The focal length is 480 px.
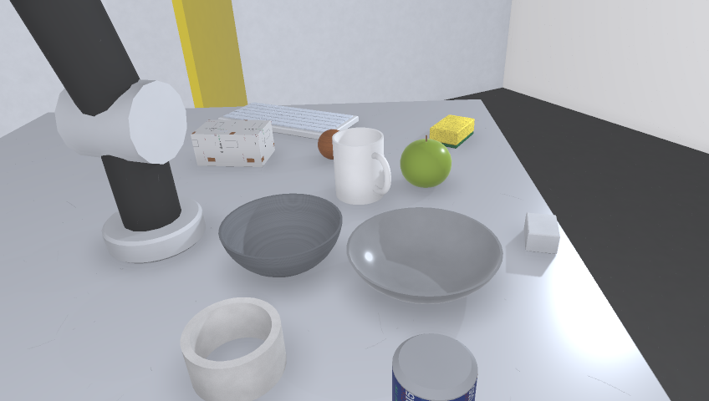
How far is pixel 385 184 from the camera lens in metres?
0.702

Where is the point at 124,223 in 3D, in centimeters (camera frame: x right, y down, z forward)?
(-31.1, 3.1, 64.1)

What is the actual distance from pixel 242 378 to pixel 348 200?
0.373 m

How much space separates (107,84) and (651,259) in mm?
2156

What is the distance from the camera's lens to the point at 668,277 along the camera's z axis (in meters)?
1.895

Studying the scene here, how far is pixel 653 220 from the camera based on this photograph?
88.96 inches

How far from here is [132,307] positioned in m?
0.554

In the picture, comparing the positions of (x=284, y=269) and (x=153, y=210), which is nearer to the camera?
(x=284, y=269)

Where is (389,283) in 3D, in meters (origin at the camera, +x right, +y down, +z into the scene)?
(0.041, 0.099, 0.565)

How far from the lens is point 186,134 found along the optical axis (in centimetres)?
105.3

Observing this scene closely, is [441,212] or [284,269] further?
[441,212]

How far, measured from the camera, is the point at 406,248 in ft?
2.050

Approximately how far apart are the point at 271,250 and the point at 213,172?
0.301m

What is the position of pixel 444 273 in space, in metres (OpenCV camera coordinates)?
(0.109, 0.089, 0.578)

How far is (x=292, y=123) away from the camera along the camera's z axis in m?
1.040

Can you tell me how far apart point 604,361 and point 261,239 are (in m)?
0.426

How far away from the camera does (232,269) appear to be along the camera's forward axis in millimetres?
611

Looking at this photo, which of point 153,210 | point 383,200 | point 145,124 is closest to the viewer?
point 145,124

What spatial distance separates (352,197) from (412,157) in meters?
0.113

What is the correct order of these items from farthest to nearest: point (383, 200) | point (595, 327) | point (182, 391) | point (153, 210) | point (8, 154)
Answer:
point (8, 154) > point (383, 200) > point (153, 210) > point (595, 327) > point (182, 391)

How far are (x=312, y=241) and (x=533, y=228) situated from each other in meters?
0.291

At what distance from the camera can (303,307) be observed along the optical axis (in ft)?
1.779

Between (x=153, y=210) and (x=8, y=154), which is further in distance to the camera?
(x=8, y=154)
